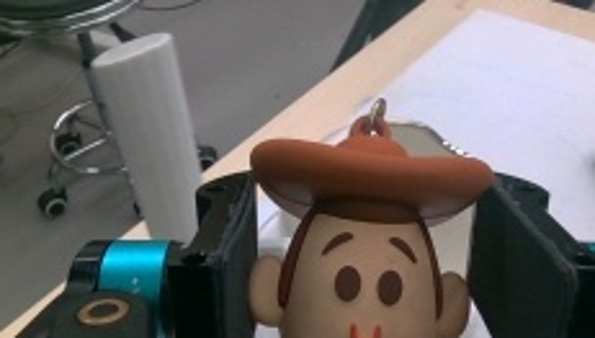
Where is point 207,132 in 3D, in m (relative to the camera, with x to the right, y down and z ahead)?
(-0.240, -0.095, 1.527)

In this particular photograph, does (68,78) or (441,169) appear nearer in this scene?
(441,169)

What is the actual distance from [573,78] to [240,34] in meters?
1.461

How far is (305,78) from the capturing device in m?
1.709

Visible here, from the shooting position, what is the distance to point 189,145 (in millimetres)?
153

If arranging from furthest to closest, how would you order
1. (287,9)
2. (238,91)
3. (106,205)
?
(287,9) > (238,91) > (106,205)

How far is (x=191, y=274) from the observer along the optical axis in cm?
7.6

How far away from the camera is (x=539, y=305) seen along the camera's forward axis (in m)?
0.080

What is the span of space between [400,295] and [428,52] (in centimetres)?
57.3

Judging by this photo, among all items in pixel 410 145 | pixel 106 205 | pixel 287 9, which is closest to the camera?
pixel 410 145

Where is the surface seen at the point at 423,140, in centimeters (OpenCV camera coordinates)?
(8.2, -1.8, 36.3)

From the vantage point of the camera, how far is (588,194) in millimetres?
453

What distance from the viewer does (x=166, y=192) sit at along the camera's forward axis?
15.6 centimetres

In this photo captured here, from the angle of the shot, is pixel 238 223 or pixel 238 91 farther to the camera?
pixel 238 91

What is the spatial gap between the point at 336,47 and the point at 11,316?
1.215m

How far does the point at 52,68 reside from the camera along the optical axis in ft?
5.956

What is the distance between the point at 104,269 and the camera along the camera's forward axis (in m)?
0.083

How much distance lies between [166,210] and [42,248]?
123.2 centimetres

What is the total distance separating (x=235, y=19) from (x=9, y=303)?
4.007 feet

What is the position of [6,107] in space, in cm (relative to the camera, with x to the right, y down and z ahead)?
(-84.3, -17.7, 166.6)

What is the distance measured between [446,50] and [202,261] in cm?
59.4

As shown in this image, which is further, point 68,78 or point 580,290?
point 68,78

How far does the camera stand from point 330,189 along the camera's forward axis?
0.085m
